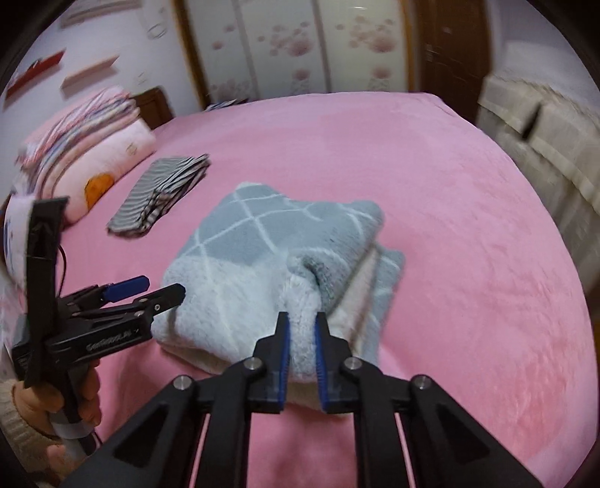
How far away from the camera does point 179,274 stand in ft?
0.637

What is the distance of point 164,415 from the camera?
49 millimetres

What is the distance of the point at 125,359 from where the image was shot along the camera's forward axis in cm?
22.2

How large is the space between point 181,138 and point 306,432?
4.482 feet

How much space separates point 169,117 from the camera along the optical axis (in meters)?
1.496

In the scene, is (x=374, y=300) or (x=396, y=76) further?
(x=396, y=76)

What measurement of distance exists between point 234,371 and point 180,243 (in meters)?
0.351

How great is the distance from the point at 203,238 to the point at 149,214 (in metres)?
0.313

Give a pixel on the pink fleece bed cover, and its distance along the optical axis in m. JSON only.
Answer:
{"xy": [468, 225], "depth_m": 0.275}

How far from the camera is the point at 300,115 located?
80.1cm

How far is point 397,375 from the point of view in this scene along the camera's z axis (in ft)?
0.607

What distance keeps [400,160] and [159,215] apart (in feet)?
1.810

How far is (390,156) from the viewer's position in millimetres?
441

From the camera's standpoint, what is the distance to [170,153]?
2.781 ft

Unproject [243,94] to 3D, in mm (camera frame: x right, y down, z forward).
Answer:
(-594, -1693, 1866)

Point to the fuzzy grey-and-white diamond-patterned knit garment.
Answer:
(270, 263)

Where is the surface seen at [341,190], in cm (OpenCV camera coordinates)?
(6.9, -11.6, 37.7)

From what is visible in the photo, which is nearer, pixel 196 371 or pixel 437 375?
pixel 437 375

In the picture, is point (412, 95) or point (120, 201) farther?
point (412, 95)
